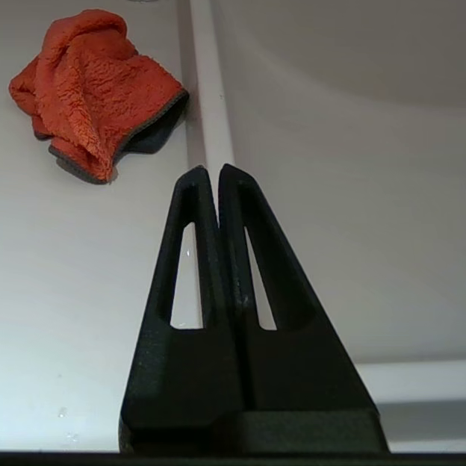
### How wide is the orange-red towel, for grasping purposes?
about 100 millimeters

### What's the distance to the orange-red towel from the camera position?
about 324 millimeters

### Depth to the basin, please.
about 449 millimeters

